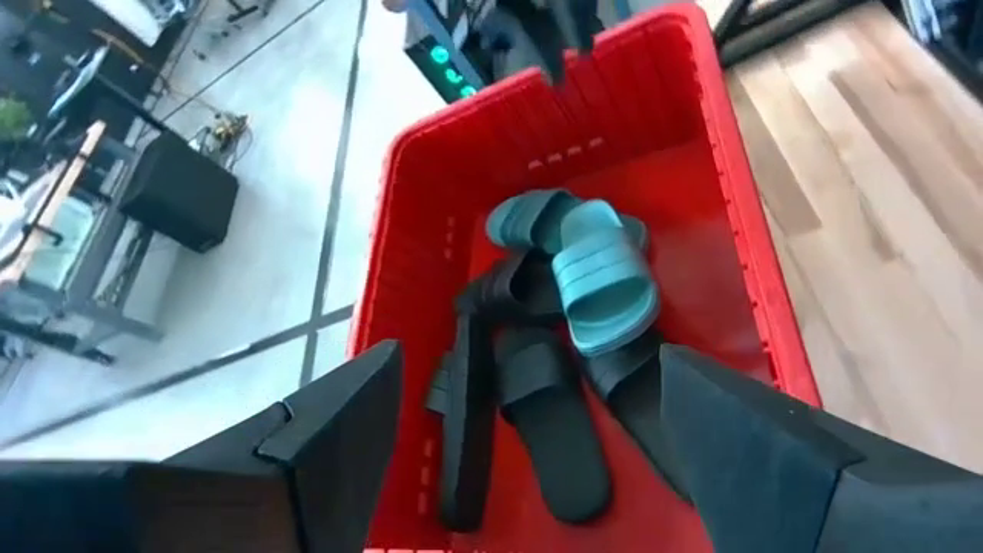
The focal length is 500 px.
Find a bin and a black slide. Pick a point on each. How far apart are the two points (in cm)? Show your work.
Bin: at (625, 137), depth ≈ 70.2 cm
Black slide: at (544, 407), depth ≈ 58.5 cm
Gap in the image plane ≈ 37.4 cm
Depth gap = 70.2 - 58.5 = 11.7 cm
Straight-line distance = √(gap in the image plane² + depth gap²) = √(37.4² + 11.7²) = 39.2 cm
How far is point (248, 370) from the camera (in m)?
2.479
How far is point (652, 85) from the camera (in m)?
0.628
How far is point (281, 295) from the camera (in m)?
2.628
